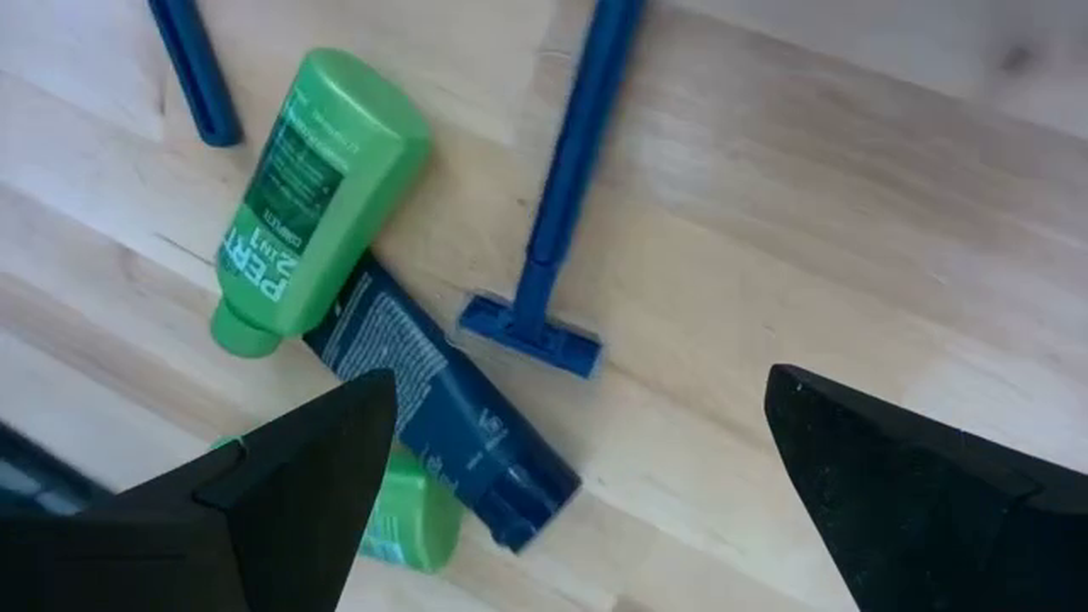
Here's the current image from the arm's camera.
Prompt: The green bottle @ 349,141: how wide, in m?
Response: 0.035

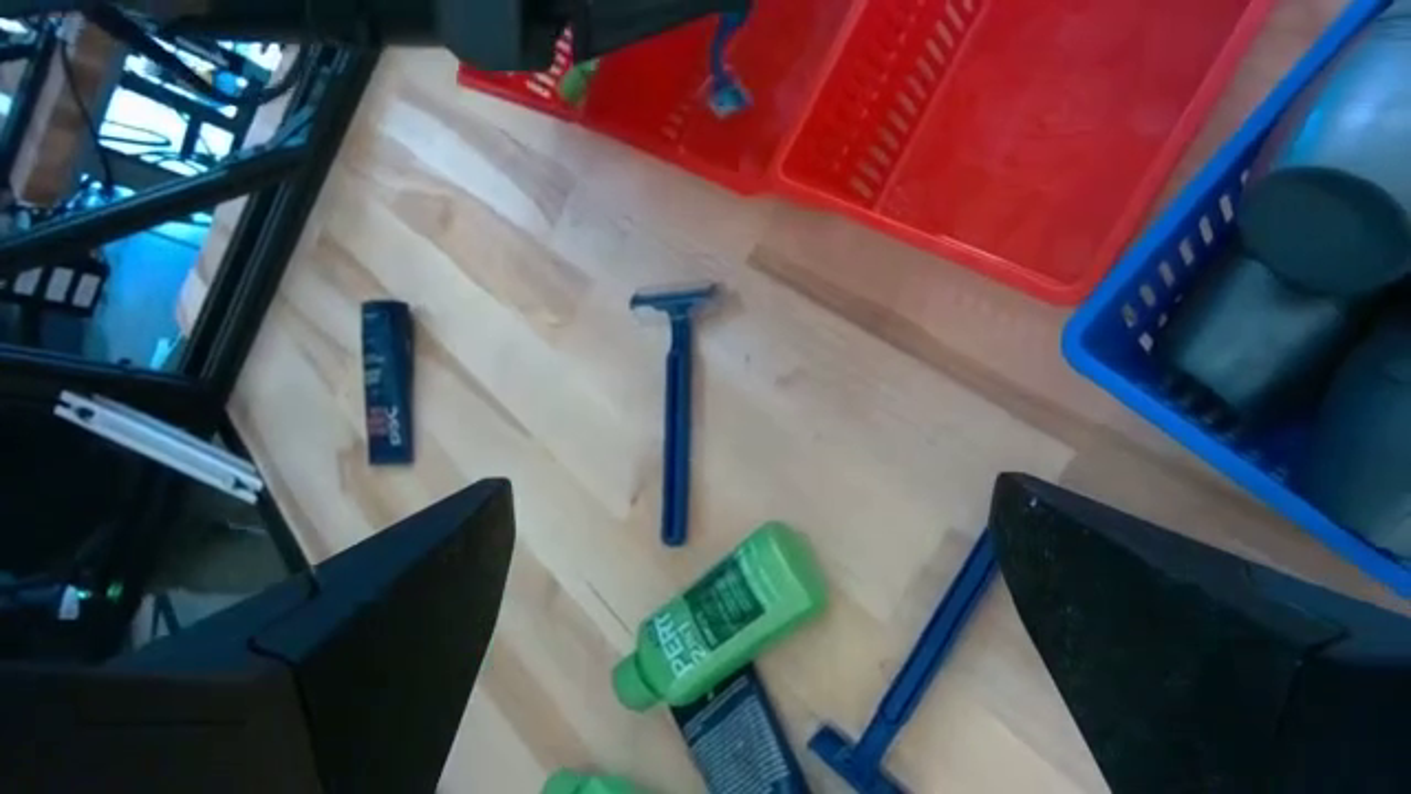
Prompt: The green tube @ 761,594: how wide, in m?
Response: 0.033

